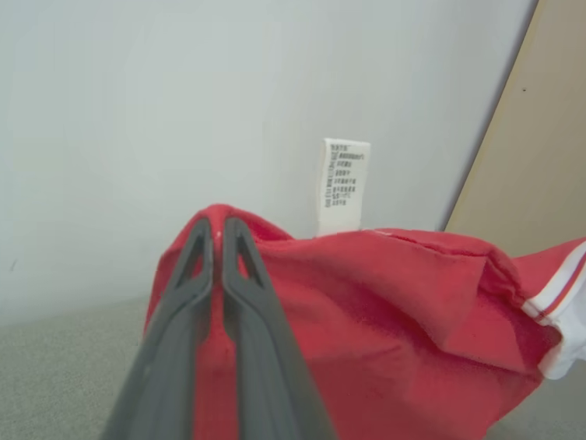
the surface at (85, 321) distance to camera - 370 millimetres
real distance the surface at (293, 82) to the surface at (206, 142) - 187 millimetres
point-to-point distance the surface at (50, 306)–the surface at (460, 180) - 1204 millimetres
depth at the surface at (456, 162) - 1226 millimetres
